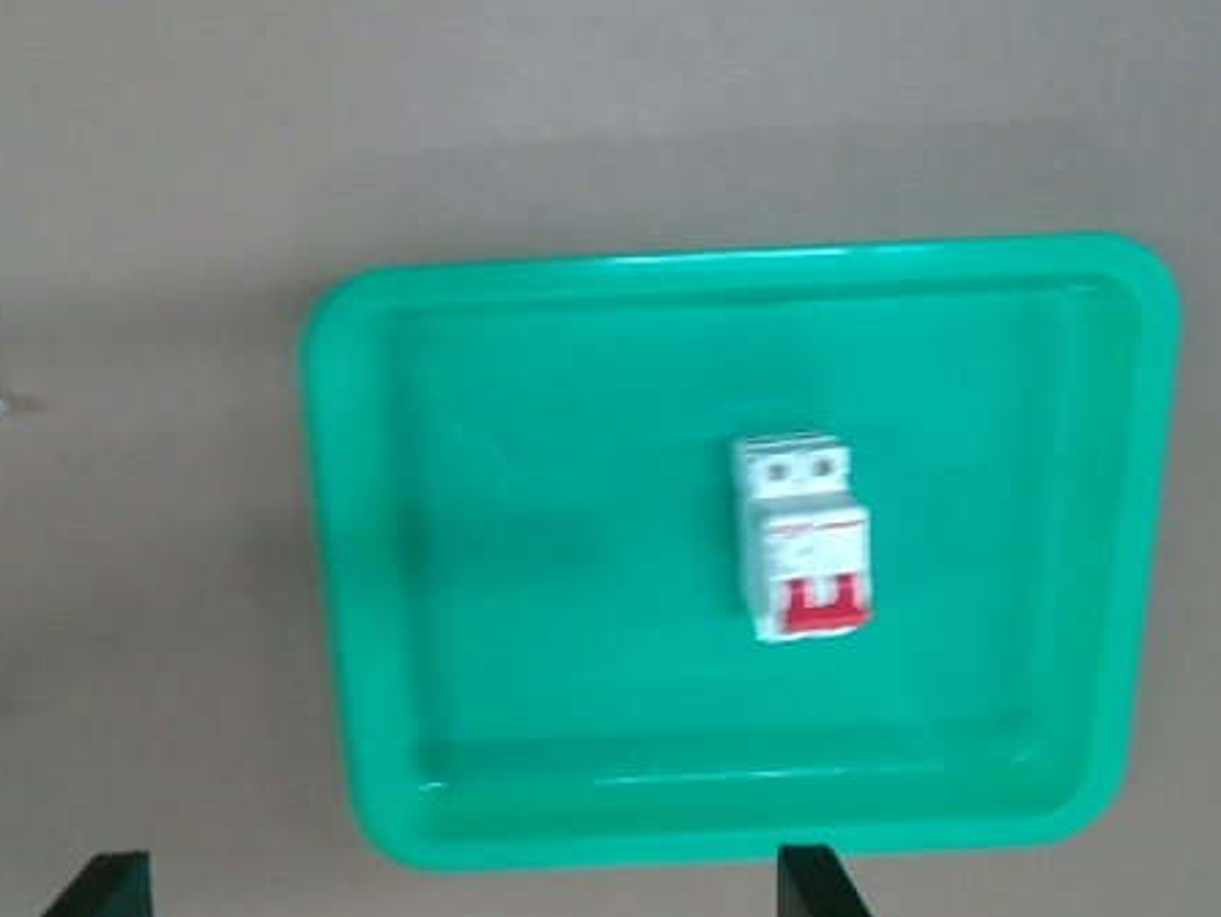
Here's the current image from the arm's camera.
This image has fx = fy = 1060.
The physical width of the green tray @ [562, 693] comes out to 0.337 meters.
